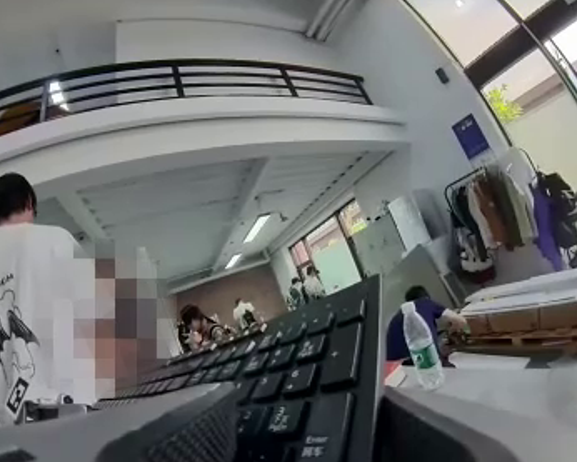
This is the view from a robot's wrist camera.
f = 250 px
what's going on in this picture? a tilted view of a bright, high-ceilinged room with a black keyboard up close, a plastic bottle, several people, a rack of clothes and a balcony with a black railing.
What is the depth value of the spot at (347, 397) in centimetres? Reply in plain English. I'd say 8.6cm.
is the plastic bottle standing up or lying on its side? the bottle is standing upright.
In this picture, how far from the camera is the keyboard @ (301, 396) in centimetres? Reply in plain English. Its depth is about 9.6cm.
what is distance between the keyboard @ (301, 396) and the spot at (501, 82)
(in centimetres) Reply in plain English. About 318.6cm.
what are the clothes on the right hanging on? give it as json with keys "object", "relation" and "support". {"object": "clothes", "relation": "hanging on", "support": "clothes rack"}
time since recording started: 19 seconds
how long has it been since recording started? it's been 19 seconds since recording started.
